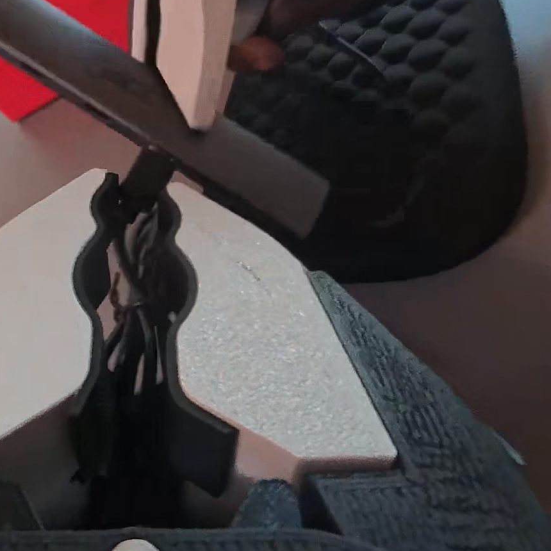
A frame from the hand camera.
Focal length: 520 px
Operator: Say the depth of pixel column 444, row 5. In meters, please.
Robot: Approx. 0.246 m
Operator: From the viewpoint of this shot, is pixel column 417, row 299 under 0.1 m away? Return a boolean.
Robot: False
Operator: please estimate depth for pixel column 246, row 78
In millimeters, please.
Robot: Approx. 274 mm
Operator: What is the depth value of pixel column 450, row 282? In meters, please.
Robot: Approx. 0.199 m
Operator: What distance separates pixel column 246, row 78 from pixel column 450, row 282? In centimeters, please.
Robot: Approx. 15.0 cm
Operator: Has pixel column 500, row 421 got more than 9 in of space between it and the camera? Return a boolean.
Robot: False
